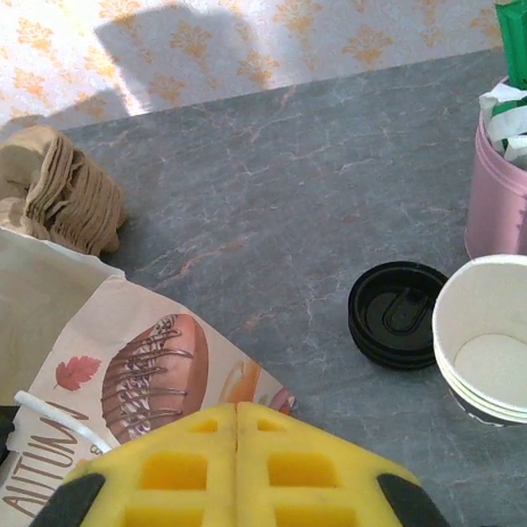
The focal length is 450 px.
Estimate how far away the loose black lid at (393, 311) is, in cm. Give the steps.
True size: about 9.2 cm
Edge pixels: (385, 367), (402, 261)
Size in the image = sqrt((402 - 385)^2 + (367 - 261)^2) = 107 px
Depth = focal length * true size / size in the image = 450 * 9.2 / 107 = 38.7 cm
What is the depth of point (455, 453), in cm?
34.2
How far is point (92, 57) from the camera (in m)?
0.62
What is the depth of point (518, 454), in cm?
32.8
